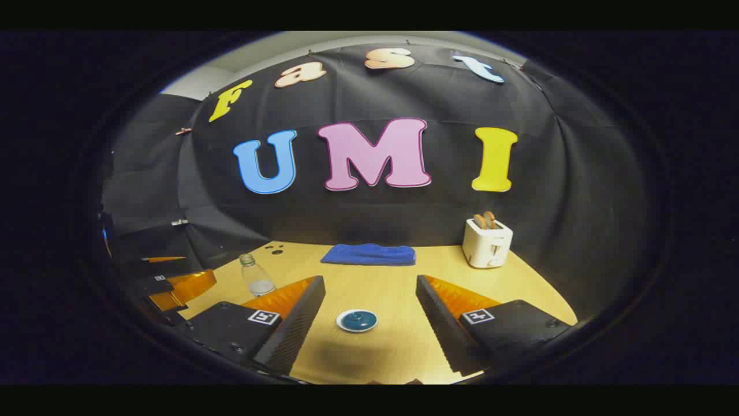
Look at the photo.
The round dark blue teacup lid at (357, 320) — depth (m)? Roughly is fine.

Somewhere near 0.35m.

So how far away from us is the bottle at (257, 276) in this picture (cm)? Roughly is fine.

29cm.

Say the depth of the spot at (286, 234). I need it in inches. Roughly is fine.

Roughly 31in.

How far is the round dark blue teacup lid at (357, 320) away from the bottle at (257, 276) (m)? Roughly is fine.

Around 0.24m.

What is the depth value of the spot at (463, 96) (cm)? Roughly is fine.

Close to 48cm.

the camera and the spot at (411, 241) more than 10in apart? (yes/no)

Yes.

